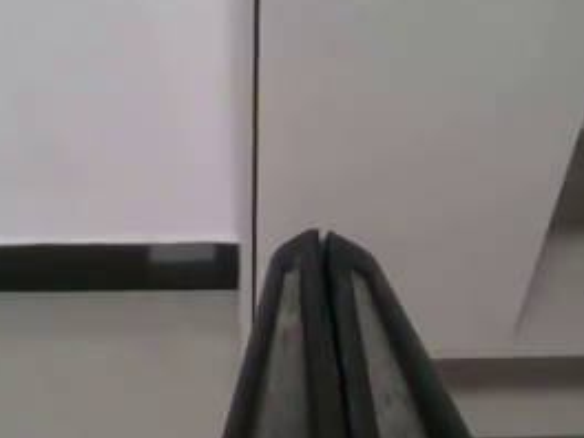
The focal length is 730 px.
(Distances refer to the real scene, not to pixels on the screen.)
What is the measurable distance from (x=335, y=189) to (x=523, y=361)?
1.150ft

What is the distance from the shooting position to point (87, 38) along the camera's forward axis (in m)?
0.665

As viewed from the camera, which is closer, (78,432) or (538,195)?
(538,195)

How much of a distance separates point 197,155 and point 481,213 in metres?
0.320

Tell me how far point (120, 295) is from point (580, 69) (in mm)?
535

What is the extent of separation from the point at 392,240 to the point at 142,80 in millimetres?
305

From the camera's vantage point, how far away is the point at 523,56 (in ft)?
1.524

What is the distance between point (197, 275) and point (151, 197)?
0.353ft

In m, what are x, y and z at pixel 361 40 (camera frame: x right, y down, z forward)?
(0.041, -0.107, 0.446)

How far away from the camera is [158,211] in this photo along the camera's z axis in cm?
76.8

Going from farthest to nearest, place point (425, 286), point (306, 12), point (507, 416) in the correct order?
point (507, 416)
point (425, 286)
point (306, 12)

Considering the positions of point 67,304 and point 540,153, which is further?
point 67,304

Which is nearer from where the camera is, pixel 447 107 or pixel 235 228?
pixel 447 107

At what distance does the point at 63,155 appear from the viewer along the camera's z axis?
28.51 inches

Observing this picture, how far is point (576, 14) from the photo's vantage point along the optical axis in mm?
453

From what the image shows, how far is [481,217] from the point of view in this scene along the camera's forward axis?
1.747 feet

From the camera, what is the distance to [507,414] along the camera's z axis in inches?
27.88

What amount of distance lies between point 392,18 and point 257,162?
12.3 cm

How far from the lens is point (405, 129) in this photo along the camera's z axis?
1.587 ft

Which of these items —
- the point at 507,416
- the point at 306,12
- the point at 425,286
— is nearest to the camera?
the point at 306,12

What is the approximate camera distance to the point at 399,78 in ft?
1.519

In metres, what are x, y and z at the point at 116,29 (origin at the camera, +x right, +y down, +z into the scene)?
(-0.162, -0.172, 0.664)

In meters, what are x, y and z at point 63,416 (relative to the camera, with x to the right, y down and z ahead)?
(-0.225, 0.193, 0.675)
